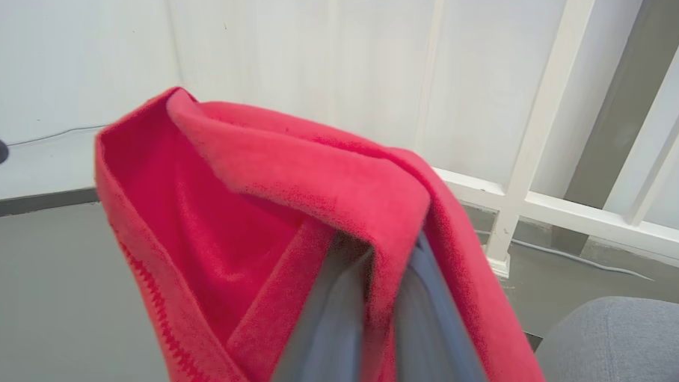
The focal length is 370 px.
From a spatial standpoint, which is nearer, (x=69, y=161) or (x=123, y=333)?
(x=123, y=333)

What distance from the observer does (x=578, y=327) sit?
0.410 metres

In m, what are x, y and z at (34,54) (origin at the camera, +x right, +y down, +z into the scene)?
(-0.696, -0.309, 0.830)

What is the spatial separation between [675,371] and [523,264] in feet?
1.656

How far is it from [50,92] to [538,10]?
44.86 inches

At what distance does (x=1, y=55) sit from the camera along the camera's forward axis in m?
0.813

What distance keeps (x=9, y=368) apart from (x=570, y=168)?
119.5 cm

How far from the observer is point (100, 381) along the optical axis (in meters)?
0.632

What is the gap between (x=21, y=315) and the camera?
0.723 m

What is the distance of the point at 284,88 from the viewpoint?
108.3cm

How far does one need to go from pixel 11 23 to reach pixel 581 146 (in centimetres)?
131.9

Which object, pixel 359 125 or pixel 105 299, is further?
pixel 359 125

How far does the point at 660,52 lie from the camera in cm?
61.7

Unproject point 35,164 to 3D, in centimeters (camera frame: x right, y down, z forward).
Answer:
(-79.0, -7.1, 97.4)

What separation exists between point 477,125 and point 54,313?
994 millimetres

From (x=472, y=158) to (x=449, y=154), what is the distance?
64 mm

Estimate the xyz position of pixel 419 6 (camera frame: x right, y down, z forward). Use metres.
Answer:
(0.188, -0.439, 0.824)

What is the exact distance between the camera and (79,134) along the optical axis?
96.5 cm

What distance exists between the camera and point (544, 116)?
592mm

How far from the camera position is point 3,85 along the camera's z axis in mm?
849
